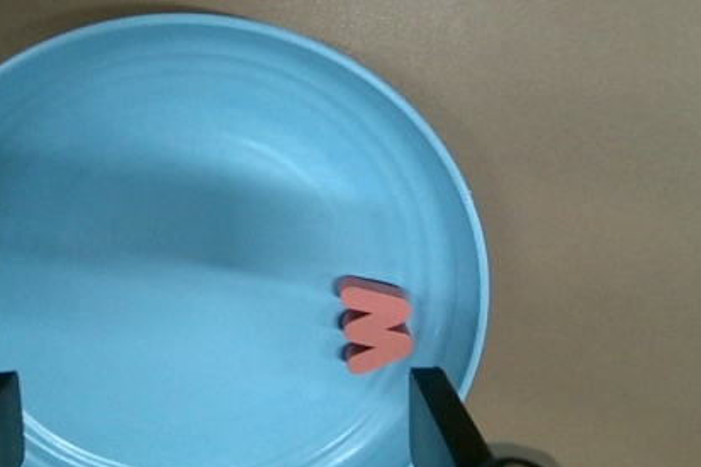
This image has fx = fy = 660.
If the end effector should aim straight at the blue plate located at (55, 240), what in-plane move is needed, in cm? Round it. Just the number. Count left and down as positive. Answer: 6, -2
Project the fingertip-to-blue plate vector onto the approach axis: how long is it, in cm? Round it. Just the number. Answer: 6
